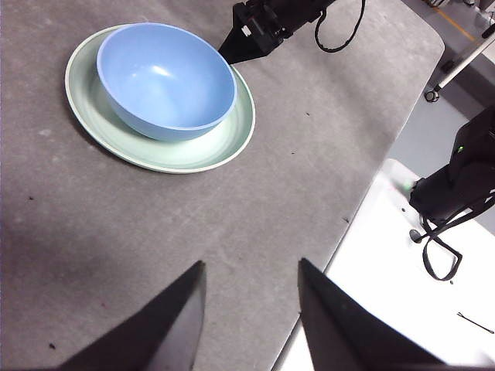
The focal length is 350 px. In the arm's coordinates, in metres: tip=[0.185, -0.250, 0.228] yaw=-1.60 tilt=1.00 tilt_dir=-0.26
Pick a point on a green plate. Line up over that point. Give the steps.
Green plate: at (202, 154)
Where the gripper would land: (168, 360)
Error right in the picture ≈ 0.006 m
Error up in the picture ≈ 0.205 m
Picture right, in the arm's axes = (cos(yaw), sin(yaw)) = (cos(-1.60), sin(-1.60)) = (-0.029, -1.000)
Picture up, in the arm's axes = (-sin(yaw), cos(yaw)) = (1.000, -0.029)
Move = error right × picture right + error up × picture up = 0.006 × (-0.029, -1.000) + 0.205 × (1.000, -0.029) = (0.205, -0.012) m
Target = tip + move = (0.185, -0.250) + (0.205, -0.012) = (0.390, -0.262) m
Length of the move = √(0.205² + (-0.012)²) = 0.205 m
Lined up before the move (within 0.02 m)? 0.205 ≥ 0.02, so no
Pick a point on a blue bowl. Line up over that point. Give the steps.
Blue bowl: at (168, 84)
Where the gripper would land: (168, 360)
Error right in the picture ≈ -0.042 m
Error up in the picture ≈ 0.284 m
Picture right, in the arm's axes = (cos(yaw), sin(yaw)) = (cos(-1.60), sin(-1.60)) = (-0.029, -1.000)
Picture up, in the arm's axes = (-sin(yaw), cos(yaw)) = (1.000, -0.029)
Move = error right × picture right + error up × picture up = -0.042 × (-0.029, -1.000) + 0.284 × (1.000, -0.029) = (0.285, 0.034) m
Target = tip + move = (0.185, -0.250) + (0.285, 0.034) = (0.470, -0.216) m
Length of the move = √(0.285² + 0.034²) = 0.287 m
Lined up before the move (within 0.02 m)? 0.287 ≥ 0.02, so no
